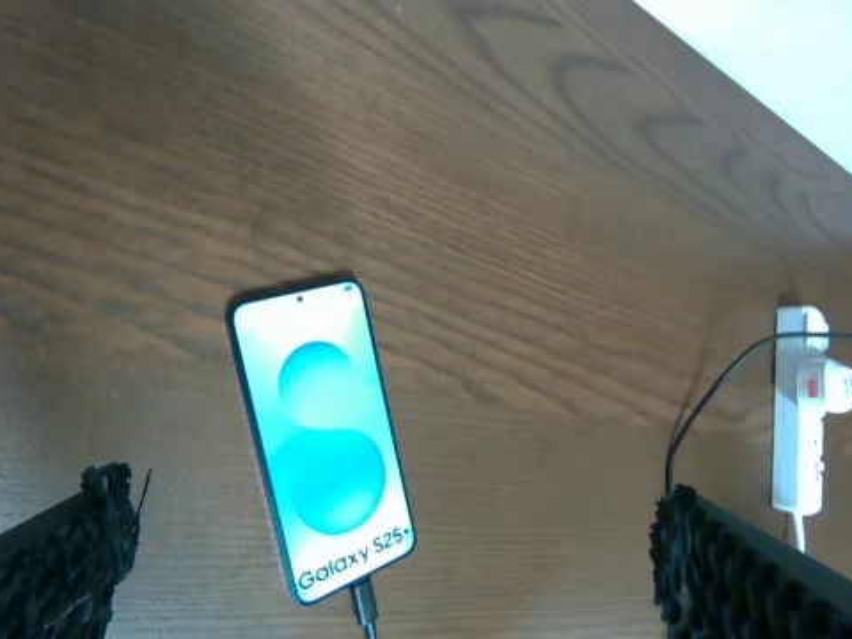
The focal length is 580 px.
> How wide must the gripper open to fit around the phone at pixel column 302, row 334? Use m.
0.07 meters.
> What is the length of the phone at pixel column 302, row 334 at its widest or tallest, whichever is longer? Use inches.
6 inches.
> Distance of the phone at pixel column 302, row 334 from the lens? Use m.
0.29 meters.
